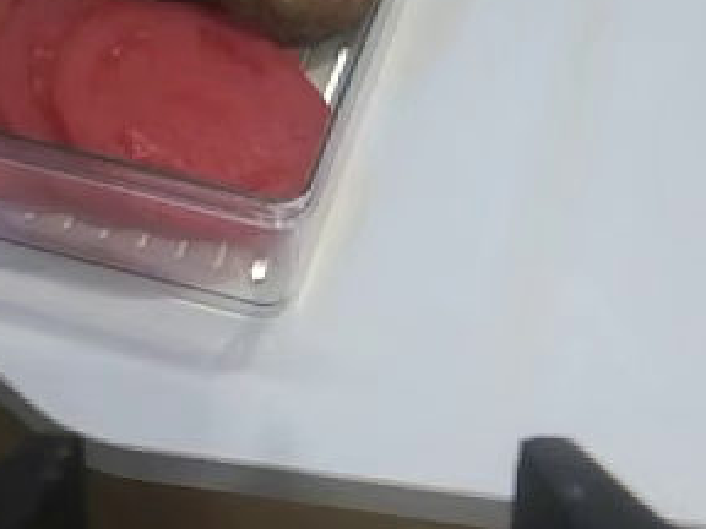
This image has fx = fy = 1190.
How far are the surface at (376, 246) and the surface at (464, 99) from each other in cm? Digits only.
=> 6.5
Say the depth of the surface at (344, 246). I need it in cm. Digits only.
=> 33.5
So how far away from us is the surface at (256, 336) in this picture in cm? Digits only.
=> 31.6
